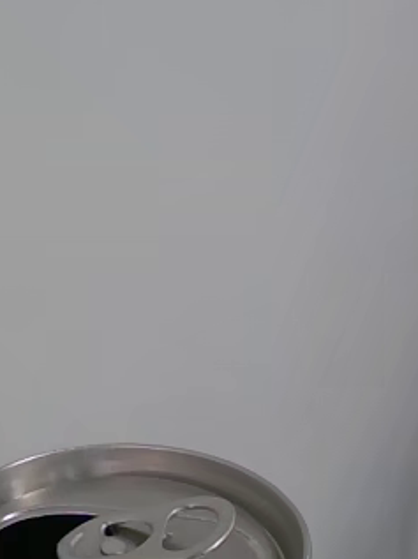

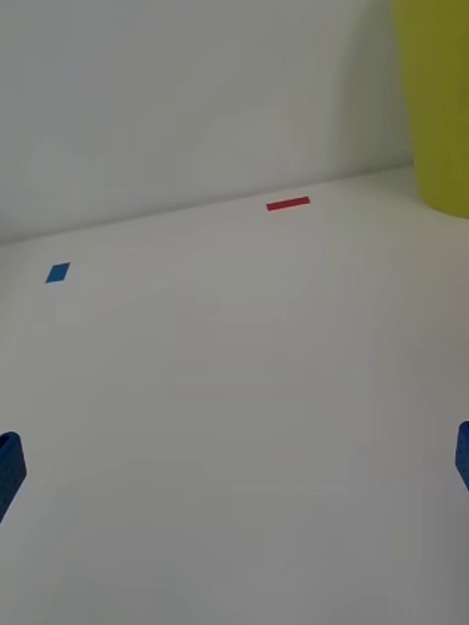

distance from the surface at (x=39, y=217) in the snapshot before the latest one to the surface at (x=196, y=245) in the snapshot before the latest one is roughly 14.7 cm
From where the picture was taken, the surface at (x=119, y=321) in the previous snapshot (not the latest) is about 37.1 cm away.
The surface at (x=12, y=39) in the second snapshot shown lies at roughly 55.3 cm from the camera.
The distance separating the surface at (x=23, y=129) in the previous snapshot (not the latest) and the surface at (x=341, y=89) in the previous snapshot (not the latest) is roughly 40.5 cm.
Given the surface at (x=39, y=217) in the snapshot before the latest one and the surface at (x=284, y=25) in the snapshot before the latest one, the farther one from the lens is the surface at (x=284, y=25) in the snapshot before the latest one.
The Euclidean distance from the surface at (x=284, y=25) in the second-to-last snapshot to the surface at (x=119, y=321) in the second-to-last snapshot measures 26.8 cm.
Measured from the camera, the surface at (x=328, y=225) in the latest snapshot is 55.6 cm away.
